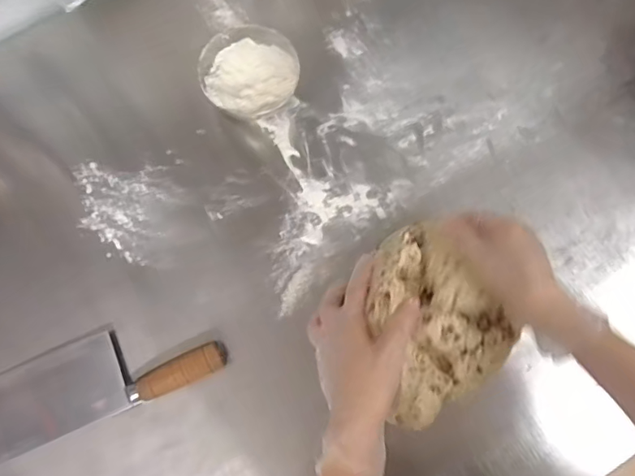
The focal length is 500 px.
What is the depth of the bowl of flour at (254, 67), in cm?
59.2
